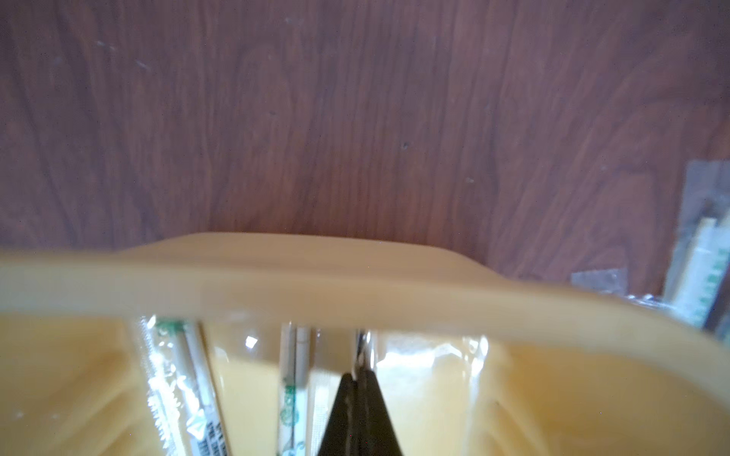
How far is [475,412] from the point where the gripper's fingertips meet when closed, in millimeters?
57

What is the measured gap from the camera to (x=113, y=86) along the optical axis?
82mm

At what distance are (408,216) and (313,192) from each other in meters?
0.035

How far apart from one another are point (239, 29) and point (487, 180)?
9.3 centimetres

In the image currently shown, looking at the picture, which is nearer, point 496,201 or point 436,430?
point 496,201

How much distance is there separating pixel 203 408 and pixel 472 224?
0.421 ft

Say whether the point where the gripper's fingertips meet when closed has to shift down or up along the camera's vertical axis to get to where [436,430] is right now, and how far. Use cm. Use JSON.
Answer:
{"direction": "down", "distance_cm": 3.4}

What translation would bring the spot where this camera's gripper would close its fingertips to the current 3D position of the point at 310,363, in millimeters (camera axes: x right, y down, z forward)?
(-21, 0, 9)

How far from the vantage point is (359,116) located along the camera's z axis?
0.085 meters

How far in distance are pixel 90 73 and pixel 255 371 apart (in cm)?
11.3

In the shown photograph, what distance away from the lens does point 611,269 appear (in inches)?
3.84

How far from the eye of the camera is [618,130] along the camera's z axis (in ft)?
0.284

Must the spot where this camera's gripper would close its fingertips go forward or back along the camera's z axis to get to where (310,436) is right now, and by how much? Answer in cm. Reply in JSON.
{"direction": "forward", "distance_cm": 1.8}

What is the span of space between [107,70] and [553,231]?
0.525ft

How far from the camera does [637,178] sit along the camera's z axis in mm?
90

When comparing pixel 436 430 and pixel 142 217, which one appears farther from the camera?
pixel 436 430

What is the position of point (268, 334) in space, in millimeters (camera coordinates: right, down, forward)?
(-36, 38, 101)

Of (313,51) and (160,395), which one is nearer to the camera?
(313,51)

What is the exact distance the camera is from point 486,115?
0.085 meters

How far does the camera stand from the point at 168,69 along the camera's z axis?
82mm

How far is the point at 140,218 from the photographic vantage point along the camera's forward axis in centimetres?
9.2

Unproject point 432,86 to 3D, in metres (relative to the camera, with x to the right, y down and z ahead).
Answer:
(0.023, -0.044, 0.083)

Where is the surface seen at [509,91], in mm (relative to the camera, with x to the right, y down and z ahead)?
(49, -43, 84)

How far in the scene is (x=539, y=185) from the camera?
90 mm

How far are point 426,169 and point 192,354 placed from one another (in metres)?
0.112
